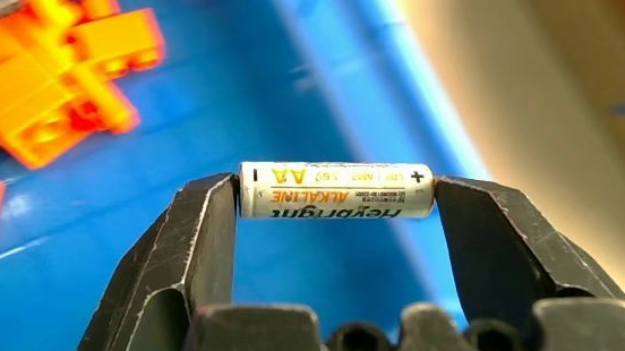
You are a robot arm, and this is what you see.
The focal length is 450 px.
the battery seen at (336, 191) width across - 1.3cm.
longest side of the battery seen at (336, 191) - 4.6cm.
